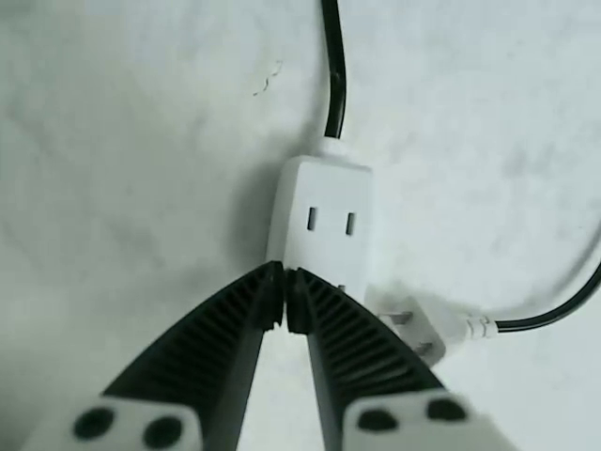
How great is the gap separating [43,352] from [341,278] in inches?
4.15

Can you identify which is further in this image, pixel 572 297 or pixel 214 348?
pixel 572 297

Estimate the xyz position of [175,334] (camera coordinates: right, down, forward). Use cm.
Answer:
(-2.8, 2.8, 10.2)

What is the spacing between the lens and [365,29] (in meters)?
0.159

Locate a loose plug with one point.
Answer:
(423, 332)

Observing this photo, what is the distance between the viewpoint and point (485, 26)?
172mm

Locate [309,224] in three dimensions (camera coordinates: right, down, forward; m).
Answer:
(0.005, 0.002, 0.152)

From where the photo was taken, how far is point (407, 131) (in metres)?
0.172

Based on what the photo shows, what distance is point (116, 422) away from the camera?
0.076m

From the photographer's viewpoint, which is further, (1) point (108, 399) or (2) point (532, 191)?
(2) point (532, 191)

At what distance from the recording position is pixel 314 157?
0.151m

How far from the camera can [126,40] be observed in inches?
5.41

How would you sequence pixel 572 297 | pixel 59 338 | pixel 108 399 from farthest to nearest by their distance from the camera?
1. pixel 572 297
2. pixel 59 338
3. pixel 108 399

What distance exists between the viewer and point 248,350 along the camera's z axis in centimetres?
10.9

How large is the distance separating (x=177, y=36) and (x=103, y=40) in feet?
0.075

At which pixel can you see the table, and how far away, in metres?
(112, 142), 0.142 metres

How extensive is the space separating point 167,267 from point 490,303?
14.3 cm

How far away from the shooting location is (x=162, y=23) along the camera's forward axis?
0.139 meters
